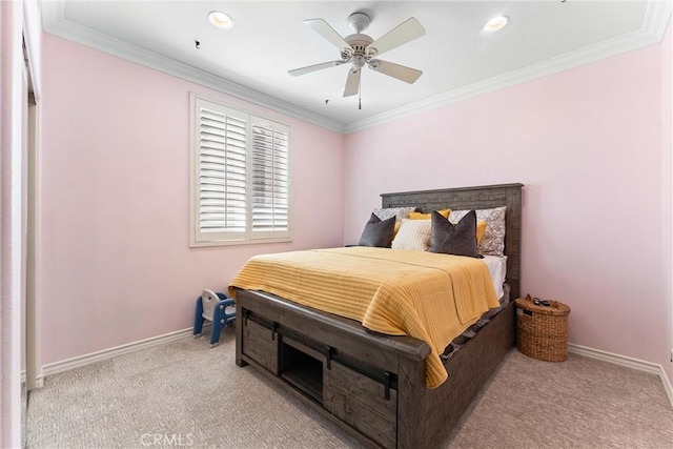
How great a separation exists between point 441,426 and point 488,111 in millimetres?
2969

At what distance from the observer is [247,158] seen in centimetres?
324

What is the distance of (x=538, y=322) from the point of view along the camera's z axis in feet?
7.72

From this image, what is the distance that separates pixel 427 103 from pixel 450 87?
36 cm

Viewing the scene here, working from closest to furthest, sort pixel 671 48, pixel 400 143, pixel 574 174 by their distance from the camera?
1. pixel 671 48
2. pixel 574 174
3. pixel 400 143

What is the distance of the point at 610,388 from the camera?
1.96 meters

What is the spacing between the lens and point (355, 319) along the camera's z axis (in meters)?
1.50

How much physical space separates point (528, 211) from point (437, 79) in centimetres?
164

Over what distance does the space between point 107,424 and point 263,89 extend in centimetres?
321

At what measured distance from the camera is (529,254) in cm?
276

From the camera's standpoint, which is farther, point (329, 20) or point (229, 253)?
point (229, 253)

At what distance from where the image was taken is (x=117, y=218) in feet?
7.84

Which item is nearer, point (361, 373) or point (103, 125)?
point (361, 373)

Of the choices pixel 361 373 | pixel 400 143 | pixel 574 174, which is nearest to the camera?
pixel 361 373

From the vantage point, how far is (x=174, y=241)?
2.72 m

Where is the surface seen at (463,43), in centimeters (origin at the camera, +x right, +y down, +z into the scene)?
(106, -152, 236)

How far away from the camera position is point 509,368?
222cm

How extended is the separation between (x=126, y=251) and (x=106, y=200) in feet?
1.51

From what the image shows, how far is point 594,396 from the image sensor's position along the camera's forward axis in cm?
186

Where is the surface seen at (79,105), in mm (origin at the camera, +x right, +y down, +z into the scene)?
(-2025, -936, 2213)

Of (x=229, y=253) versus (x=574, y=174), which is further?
(x=229, y=253)

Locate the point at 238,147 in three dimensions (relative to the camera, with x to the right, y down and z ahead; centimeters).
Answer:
(-111, -86, 316)

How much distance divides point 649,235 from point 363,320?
2451mm
